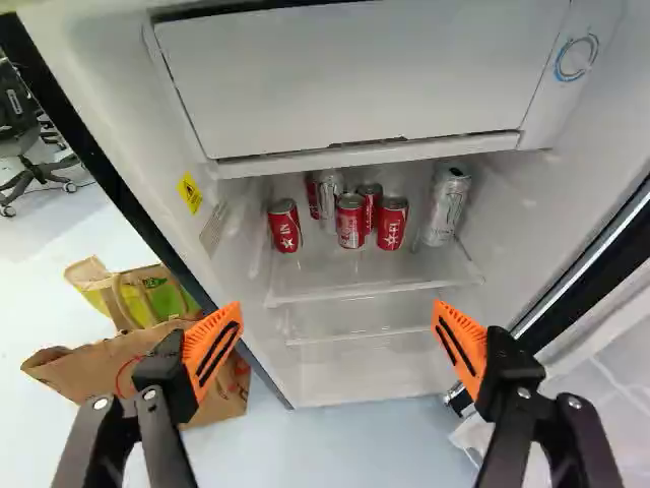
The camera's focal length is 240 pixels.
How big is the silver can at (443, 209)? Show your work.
True size ~ 15.4 cm
Edge pixels: (433, 246), (455, 166)
Size in the image = sqrt((455 - 433)**2 + (246 - 166)**2) = 83 px
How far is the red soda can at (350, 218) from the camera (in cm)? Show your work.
True size ~ 11.0 cm
Edge pixels: (350, 193), (350, 248)
Size in the image = 248 - 193 = 55 px
Distance from the camera = focal length * true size / size in the image = 240 * 11.0 / 55 = 48.0 cm
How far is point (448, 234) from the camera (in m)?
0.469
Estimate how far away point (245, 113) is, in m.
0.219
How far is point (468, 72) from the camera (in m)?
0.212
